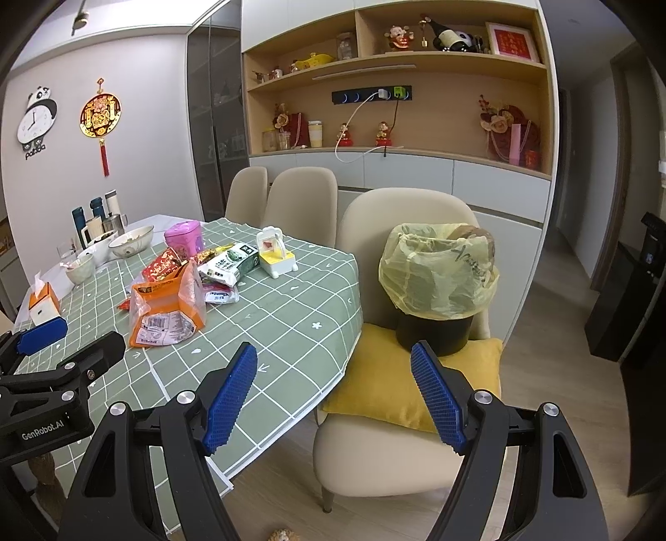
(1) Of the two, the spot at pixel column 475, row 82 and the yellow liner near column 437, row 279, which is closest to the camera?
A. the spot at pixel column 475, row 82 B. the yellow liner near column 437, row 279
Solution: B
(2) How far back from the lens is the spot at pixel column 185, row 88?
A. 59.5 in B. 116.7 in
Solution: A
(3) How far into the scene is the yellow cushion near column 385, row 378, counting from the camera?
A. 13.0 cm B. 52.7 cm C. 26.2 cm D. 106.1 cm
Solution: B
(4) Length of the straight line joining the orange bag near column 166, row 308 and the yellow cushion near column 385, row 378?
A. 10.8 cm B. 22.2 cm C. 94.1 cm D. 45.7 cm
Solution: D
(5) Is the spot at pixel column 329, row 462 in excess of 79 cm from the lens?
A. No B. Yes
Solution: A
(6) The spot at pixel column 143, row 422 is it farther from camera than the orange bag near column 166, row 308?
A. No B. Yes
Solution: A
